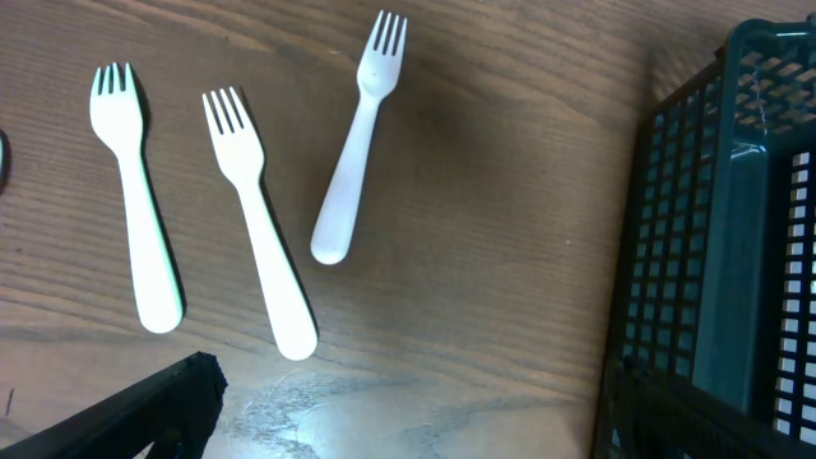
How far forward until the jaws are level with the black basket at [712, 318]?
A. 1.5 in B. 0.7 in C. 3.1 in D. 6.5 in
C
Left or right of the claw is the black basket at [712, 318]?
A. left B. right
B
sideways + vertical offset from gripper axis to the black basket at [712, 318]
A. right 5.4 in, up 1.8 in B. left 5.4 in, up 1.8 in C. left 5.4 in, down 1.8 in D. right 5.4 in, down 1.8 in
D
